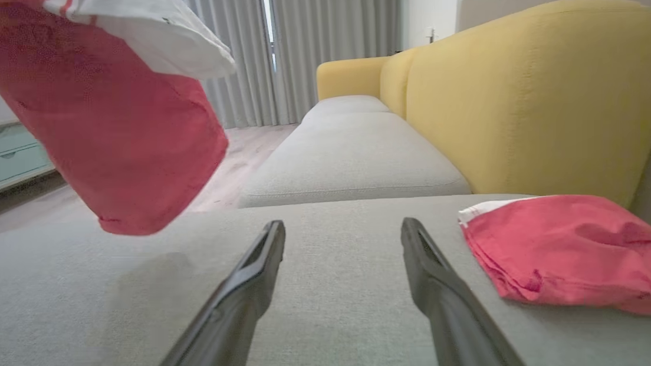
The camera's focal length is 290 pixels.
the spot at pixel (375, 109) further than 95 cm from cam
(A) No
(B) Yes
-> (B) Yes
